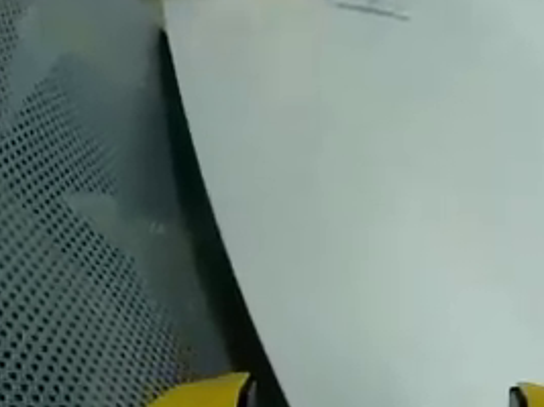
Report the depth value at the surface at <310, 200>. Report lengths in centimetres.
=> 19.7 centimetres
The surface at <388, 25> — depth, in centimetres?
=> 27.1 centimetres
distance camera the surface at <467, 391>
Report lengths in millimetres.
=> 145 millimetres
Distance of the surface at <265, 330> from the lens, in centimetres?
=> 16.5 centimetres
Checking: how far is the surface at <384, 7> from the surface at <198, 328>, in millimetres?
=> 250 millimetres
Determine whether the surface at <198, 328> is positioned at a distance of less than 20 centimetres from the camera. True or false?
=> True
